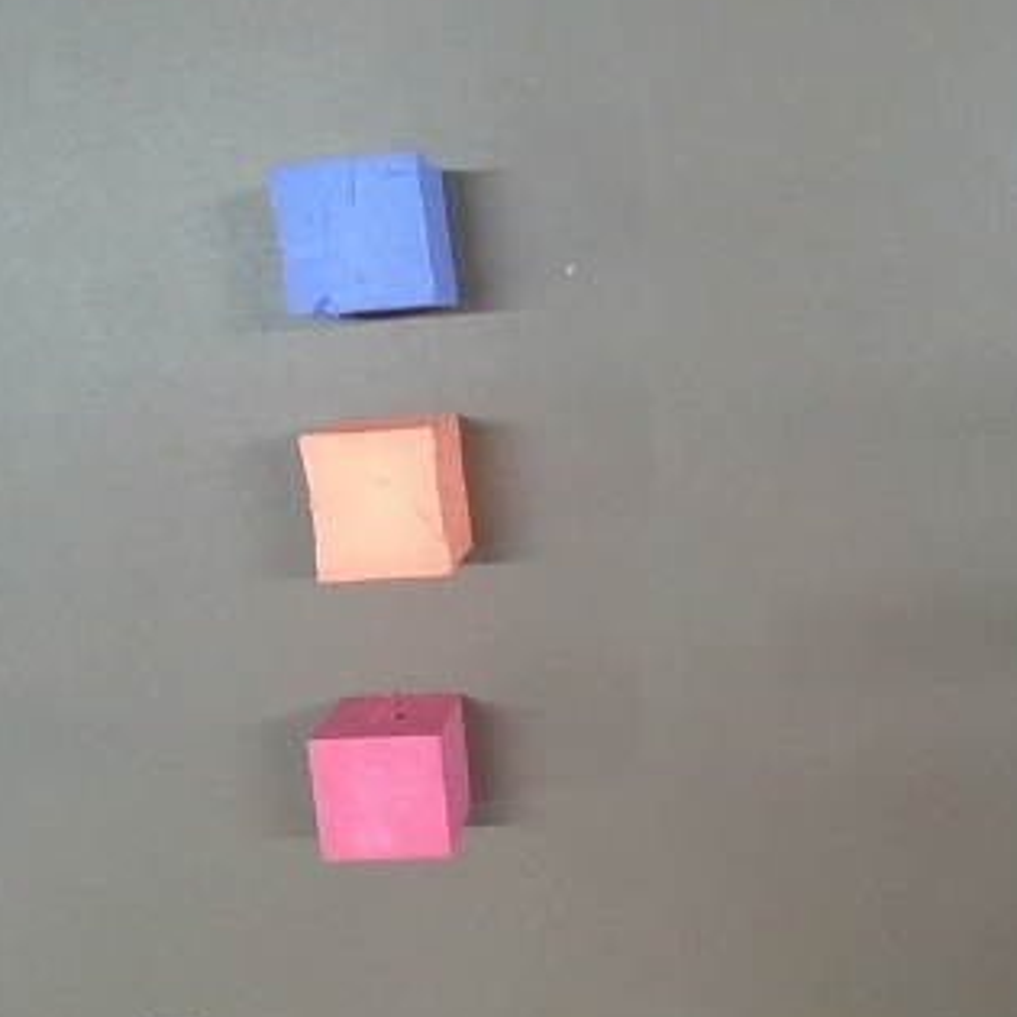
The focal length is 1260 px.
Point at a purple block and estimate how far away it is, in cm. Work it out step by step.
Location: (359, 217)
Edges: (279, 245), (446, 225)
Span in the image = sqrt((446 - 279)^2 + (245 - 225)^2) = 168 px
Real span ≈ 6.7 cm
Depth = focal length * real span / span in the image = 1260 * 6.7 / 168 = 50.2 cm
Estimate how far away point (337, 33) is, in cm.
53.4
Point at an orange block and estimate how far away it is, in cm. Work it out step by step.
Location: (385, 489)
Edges: (380, 420), (393, 575)
Span in the image = sqrt((393 - 380)^2 + (575 - 420)^2) = 156 px
Real span ≈ 6.5 cm
Depth = focal length * real span / span in the image = 1260 * 6.5 / 156 = 52.5 cm
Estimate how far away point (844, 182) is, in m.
0.55
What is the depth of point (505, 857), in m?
0.63
